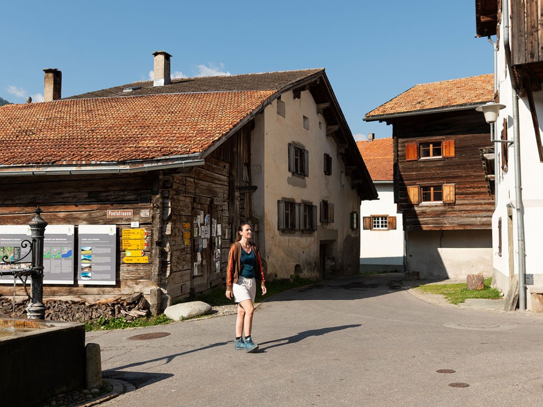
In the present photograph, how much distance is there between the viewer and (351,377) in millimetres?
6806

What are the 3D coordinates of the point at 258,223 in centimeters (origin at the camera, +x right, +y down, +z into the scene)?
(-41, 62, 1928)

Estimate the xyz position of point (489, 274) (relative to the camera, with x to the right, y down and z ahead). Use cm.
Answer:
(927, 305, 2573)

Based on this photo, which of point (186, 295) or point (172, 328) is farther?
point (186, 295)

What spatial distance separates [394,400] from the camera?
5.74 meters

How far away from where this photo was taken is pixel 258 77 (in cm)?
2474

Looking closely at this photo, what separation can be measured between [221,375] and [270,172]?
43.6 feet

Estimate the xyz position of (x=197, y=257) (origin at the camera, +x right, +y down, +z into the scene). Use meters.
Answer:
(-1.84, 1.35, 15.15)

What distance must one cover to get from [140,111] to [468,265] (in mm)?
15867

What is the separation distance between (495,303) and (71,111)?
1405 centimetres

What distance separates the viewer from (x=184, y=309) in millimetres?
12680

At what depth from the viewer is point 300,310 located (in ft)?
45.7

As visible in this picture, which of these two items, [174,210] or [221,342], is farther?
[174,210]

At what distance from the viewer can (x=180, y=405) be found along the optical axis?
5.93 metres

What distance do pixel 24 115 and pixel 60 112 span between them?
49.5 inches

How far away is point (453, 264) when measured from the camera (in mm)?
26576

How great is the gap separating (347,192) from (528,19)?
1930 cm

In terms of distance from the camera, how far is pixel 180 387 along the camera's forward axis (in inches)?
263

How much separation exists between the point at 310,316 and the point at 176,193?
4010mm

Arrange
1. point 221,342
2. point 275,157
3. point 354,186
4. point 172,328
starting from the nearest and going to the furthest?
point 221,342, point 172,328, point 275,157, point 354,186

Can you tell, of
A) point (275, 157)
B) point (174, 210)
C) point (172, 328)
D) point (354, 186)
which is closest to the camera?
point (172, 328)

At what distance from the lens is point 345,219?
30.1 meters

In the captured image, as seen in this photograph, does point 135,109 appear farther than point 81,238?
Yes
